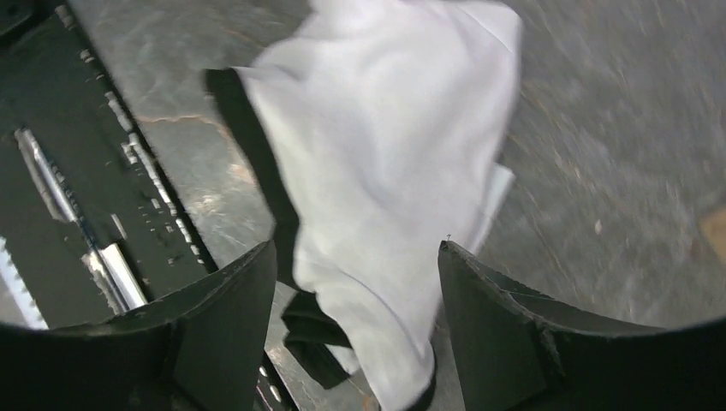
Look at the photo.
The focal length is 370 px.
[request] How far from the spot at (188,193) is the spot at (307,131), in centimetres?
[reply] Approx. 11.1 cm
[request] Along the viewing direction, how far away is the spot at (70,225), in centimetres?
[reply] Approx. 24.5 cm
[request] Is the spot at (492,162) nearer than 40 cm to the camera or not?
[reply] Yes
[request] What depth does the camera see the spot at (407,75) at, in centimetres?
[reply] Approx. 19.2 cm
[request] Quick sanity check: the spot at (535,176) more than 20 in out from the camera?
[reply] No
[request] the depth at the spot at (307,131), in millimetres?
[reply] Approx. 184 mm
